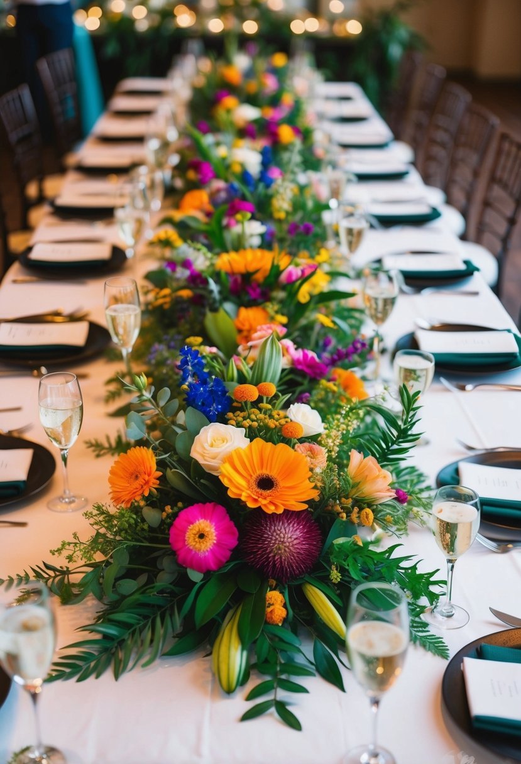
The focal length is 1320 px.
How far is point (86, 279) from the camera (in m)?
3.129
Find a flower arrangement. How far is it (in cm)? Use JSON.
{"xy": [241, 530], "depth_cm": 206.0}
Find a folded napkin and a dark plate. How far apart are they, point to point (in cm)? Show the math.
Folded napkin: at (70, 253), depth: about 319.4 cm
Dark plate: at (75, 266), depth: about 313.6 cm
Difference in the image plane: about 4.2 cm
Depth difference = 319.4 - 313.6 = 5.8 cm
Distance = sqrt(difference in the image plane^2 + depth difference^2) = sqrt(4.2^2 + 5.8^2) = 7.2 cm
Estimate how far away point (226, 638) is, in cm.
199.0
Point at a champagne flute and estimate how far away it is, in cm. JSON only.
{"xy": [453, 545], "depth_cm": 205.1}
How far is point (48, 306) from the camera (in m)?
2.955
